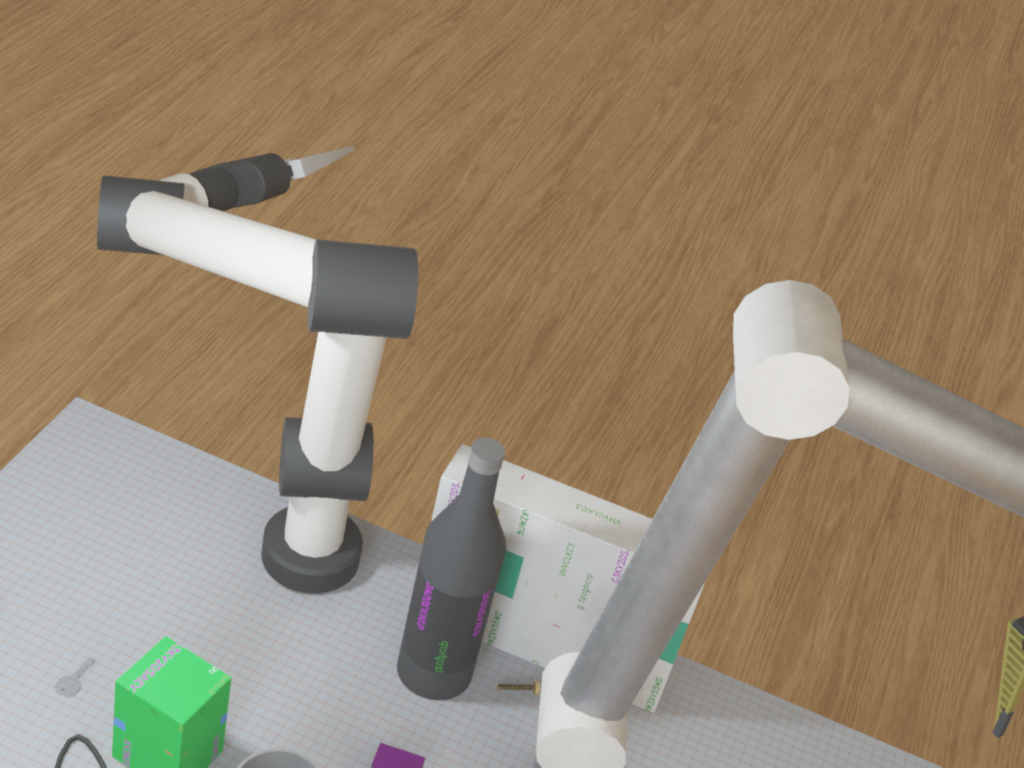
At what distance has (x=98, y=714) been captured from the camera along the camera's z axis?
4.859ft

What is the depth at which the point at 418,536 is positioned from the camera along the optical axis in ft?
8.746

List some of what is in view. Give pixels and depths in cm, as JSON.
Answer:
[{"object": "key", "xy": [72, 681], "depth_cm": 150.0}, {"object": "box", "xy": [170, 710], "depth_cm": 136.8}]

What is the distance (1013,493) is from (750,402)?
0.207 meters

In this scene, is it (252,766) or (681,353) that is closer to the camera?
(252,766)

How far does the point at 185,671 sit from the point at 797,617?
4.927ft

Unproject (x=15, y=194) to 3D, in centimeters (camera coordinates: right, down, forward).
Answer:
(-97.9, -37.4, 317.0)

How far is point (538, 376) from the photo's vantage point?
3.045m

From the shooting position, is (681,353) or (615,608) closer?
(615,608)

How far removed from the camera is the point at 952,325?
3440 millimetres

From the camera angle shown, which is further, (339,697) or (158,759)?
(339,697)

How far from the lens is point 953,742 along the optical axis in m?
2.543

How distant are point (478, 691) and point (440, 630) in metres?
0.115

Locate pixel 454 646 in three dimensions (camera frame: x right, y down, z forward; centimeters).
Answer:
(-5.4, 24.8, 151.7)

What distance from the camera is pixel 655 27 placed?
13.938 feet

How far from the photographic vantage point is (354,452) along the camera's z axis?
1543 mm

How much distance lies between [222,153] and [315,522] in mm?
1966

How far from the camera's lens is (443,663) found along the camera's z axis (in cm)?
153.1
